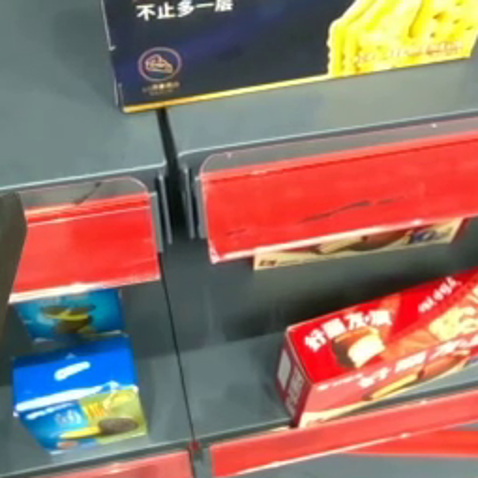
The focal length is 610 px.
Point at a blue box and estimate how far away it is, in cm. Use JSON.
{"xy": [79, 411], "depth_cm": 50.0}
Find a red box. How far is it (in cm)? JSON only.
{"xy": [407, 338], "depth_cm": 52.6}
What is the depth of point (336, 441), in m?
0.602
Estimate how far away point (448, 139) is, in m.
0.259
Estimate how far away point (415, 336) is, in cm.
52.7
